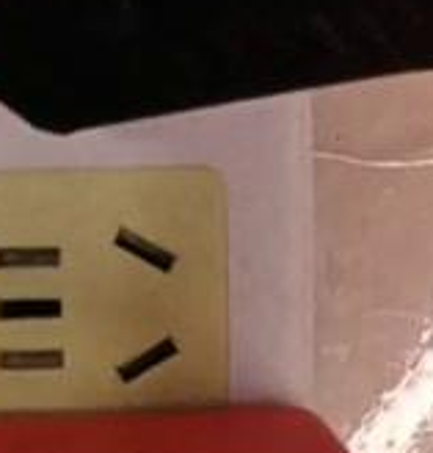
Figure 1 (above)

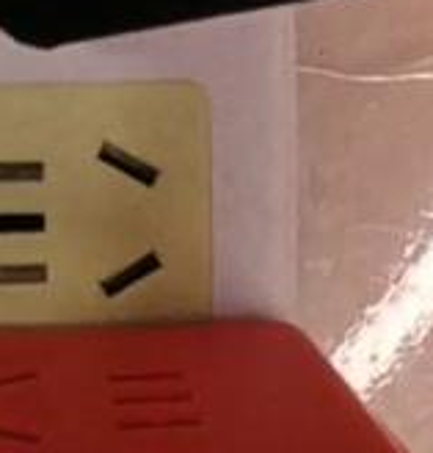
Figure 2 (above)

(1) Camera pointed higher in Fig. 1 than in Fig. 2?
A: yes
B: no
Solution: A
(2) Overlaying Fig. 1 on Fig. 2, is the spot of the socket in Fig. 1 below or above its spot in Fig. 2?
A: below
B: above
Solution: A
